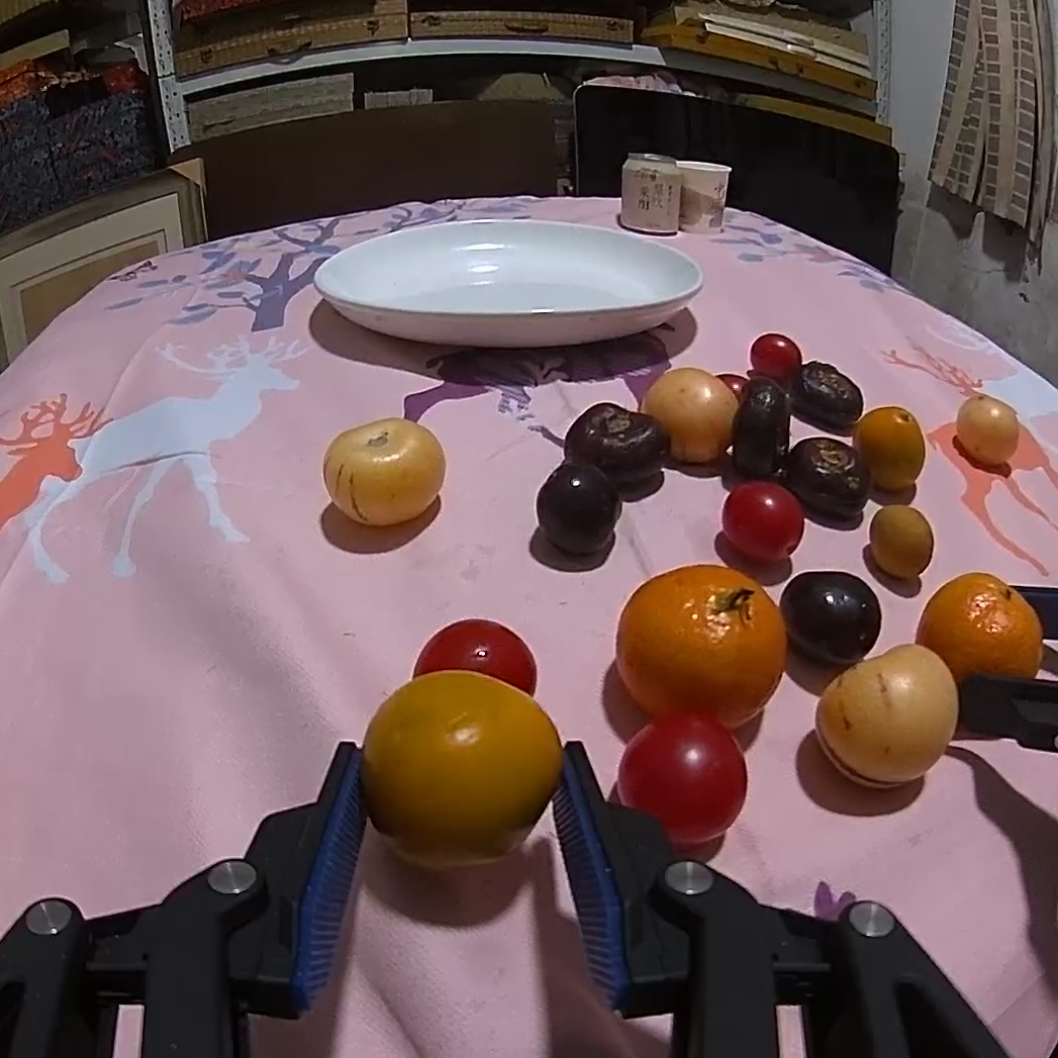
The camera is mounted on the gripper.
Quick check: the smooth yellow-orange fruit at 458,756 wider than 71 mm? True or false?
false

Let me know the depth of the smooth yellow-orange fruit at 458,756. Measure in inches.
Roughly 3.9 in from the viewpoint.

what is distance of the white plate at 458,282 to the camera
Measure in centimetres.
Approximately 41.4 cm.

